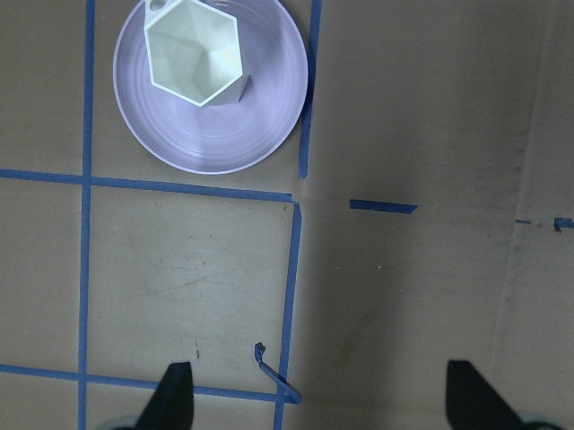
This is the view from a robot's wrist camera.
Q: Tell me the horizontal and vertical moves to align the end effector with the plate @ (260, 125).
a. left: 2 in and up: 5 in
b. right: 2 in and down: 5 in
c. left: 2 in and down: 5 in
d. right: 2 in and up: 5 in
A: a. left: 2 in and up: 5 in
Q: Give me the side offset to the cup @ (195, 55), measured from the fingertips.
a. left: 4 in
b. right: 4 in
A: a. left: 4 in
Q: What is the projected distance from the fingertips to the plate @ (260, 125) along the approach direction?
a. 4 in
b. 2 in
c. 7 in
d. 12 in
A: d. 12 in
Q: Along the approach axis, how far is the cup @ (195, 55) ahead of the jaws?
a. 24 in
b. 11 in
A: b. 11 in
